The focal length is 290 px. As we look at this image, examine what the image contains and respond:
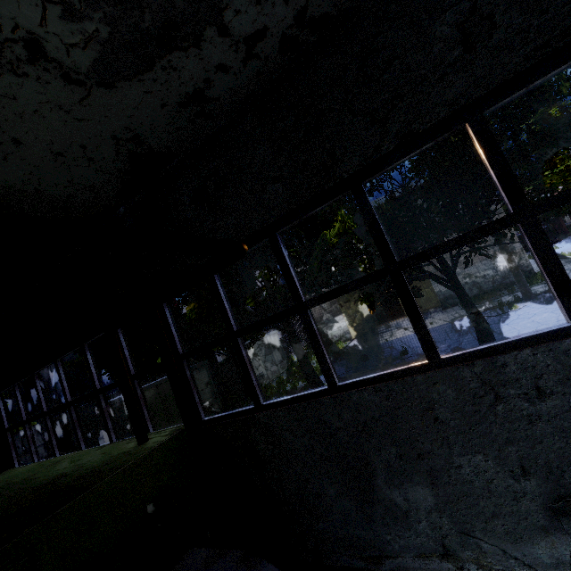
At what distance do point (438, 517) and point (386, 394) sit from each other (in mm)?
1469

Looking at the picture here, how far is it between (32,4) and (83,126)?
1.33 m

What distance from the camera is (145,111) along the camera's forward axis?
368 centimetres

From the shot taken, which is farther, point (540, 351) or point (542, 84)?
point (542, 84)

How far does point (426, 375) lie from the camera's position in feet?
10.7

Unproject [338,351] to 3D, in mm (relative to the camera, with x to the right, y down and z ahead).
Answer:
(3963, 4962, 21312)

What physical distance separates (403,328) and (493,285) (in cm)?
740

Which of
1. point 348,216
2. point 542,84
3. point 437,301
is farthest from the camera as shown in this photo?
point 437,301

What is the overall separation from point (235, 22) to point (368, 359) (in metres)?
16.1

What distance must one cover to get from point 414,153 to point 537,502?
3851 millimetres

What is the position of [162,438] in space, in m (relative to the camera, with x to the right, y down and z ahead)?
(-1.46, 1.82, 3.39)

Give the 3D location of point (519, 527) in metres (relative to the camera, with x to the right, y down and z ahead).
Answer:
(2.42, 2.51, 2.95)

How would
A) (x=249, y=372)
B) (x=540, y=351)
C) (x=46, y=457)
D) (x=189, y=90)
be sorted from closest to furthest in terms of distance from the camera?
(x=540, y=351), (x=189, y=90), (x=249, y=372), (x=46, y=457)

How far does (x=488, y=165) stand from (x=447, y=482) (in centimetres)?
348

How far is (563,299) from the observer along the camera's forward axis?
8.91ft

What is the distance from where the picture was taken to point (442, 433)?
10.6ft

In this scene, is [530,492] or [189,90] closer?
[530,492]

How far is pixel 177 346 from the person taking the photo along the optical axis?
16.7 feet

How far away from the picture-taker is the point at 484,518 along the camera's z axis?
3.09m

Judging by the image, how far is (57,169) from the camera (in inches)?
159

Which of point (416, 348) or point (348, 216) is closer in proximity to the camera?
point (348, 216)

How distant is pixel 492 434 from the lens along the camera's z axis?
301 cm

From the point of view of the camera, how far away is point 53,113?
326 cm
